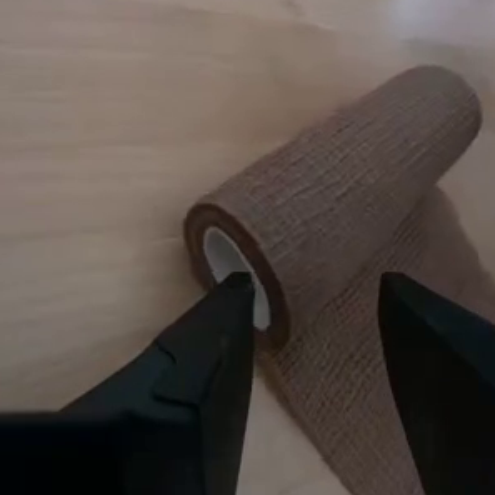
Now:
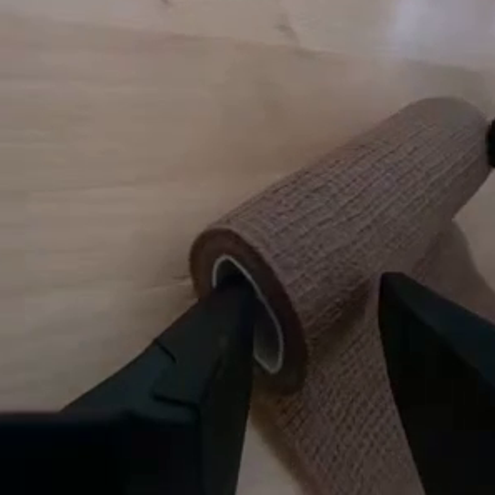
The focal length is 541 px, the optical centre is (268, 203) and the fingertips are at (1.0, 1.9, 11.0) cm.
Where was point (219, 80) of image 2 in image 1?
[224, 52]
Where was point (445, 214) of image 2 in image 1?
[426, 179]
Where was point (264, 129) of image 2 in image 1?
[265, 98]
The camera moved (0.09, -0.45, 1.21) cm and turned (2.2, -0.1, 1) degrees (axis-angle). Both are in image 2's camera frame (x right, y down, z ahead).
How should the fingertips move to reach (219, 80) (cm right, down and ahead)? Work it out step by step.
Match in image 1: (224, 52)
Lens distortion: small
With the camera's turn undone = (224, 52) rotated by (-2.2, 0.1, -1) degrees = (223, 75)
Shift in y = 75 − 80 = -5 px, too small to triangulate
Estimated depth ≈ 15.1 cm
Right of the camera = (x − centre x) × depth ÷ focal length = (219 − 268) × 15.1 ÷ 541 = -1.4 cm
Down from the camera = (y − centre y) × depth ÷ focal length = (80 − 203) × 15.1 ÷ 541 = -3.4 cm
From the fingertips = (right, down, depth) − fingertips = (-1.4, -3.4, 15.1) − (1.0, 1.9, 11.0) = (-2.4, -5.3, 4.1) cm
Between the fingers? no
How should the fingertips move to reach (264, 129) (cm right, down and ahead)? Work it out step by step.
Match in image 1: (265, 98)
Lens distortion: small, but there's too little parallax to triangulate reliably
Estimated depth ≈ 15.4 cm
Right of the camera = (x − centre x) × depth ÷ focal length = (264 − 268) × 15.4 ÷ 541 = -0.1 cm
Down from the camera = (y − centre y) × depth ÷ focal length = (129 − 203) × 15.4 ÷ 541 = -2.1 cm
From the fingertips = (right, down, depth) − fingertips = (-0.1, -2.1, 15.4) − (1.0, 1.9, 11.0) = (-1.1, -4.0, 4.4) cm
Between the fingers? no
